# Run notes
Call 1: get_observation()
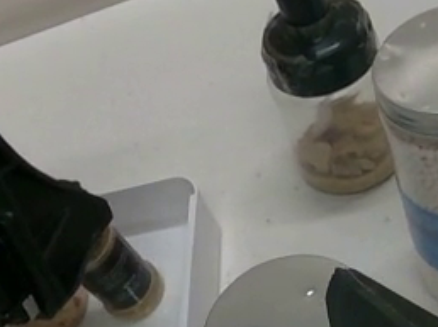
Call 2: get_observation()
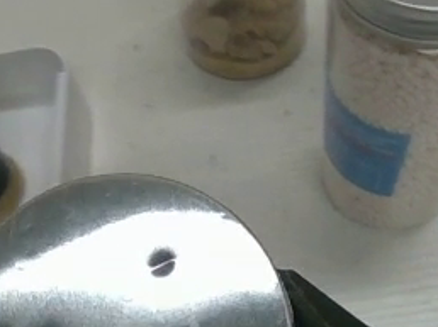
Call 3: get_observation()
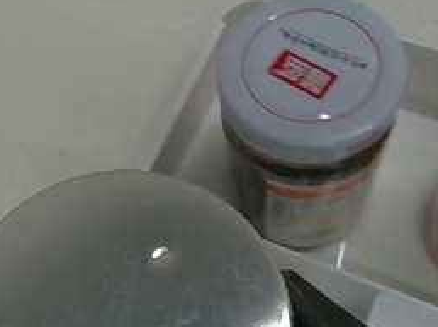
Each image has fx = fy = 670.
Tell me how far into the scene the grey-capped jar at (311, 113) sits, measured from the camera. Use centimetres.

21.7 cm

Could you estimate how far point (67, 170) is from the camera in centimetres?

32.3 cm

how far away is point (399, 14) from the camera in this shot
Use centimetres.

35.1 cm

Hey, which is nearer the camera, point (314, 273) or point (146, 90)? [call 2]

point (314, 273)

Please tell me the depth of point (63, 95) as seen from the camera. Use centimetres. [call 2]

31.5 cm

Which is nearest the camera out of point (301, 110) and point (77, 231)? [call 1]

point (77, 231)

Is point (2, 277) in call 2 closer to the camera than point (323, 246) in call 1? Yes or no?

yes

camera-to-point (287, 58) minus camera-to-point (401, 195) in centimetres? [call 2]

7.7 cm

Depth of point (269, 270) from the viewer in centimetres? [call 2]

10.8 cm

